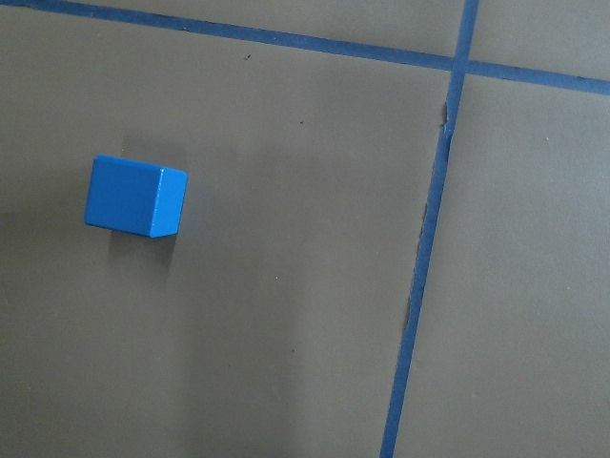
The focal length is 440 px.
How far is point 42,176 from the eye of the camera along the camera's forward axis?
0.35 m

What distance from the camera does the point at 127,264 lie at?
1.154 ft

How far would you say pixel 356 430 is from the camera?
34.3 centimetres

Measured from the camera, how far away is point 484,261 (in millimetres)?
332

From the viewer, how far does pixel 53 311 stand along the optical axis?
358 mm

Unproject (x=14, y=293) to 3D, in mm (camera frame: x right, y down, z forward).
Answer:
(-238, 54, 359)

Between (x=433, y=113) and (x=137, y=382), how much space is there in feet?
1.03

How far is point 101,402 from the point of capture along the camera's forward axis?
0.36m

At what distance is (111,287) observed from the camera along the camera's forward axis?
0.35 m

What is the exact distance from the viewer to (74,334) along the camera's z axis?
0.36 m

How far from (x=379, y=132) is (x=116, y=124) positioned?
0.21m

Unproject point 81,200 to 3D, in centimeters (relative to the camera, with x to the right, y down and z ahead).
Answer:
(-18.0, -2.1, 35.3)

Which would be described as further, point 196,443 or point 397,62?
point 196,443

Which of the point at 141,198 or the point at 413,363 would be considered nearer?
the point at 141,198

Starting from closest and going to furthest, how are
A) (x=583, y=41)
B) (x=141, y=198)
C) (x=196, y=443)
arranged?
(x=141, y=198) < (x=583, y=41) < (x=196, y=443)

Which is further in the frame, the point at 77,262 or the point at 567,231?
the point at 77,262

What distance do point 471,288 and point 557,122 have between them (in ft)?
0.45

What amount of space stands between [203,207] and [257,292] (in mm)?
79

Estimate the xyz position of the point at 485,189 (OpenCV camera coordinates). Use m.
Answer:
(0.134, -0.028, 0.329)

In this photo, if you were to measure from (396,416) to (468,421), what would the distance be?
2.13 inches

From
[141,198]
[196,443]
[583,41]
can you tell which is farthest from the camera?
[196,443]

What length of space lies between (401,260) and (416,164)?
7.3 cm

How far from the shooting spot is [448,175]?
0.33 m
